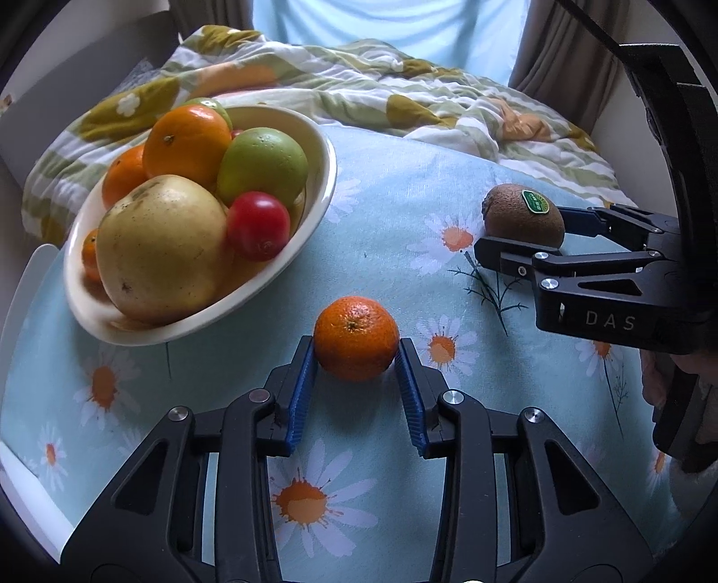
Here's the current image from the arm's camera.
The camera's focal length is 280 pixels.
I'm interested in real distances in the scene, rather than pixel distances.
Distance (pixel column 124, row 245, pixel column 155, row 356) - 3 inches
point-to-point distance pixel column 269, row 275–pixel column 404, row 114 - 22 inches
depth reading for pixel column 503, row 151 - 23 inches
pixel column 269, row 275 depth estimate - 4 inches
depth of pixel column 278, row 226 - 4 inches
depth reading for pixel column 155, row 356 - 5 inches
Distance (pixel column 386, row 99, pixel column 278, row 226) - 23 inches
